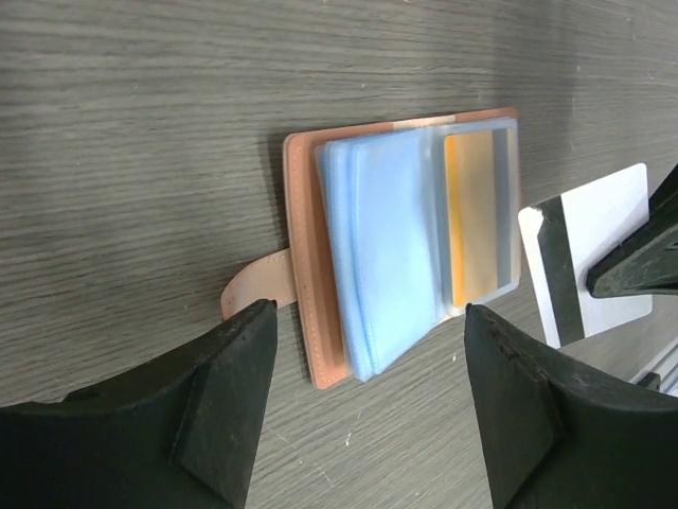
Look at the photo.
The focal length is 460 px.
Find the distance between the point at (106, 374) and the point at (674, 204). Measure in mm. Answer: ~220mm
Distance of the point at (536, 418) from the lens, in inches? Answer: ~3.1in
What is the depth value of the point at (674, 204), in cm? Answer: ~17.7cm
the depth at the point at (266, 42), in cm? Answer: ~16.2cm
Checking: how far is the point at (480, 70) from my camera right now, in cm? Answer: ~23.3cm
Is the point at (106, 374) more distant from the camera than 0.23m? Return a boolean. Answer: false
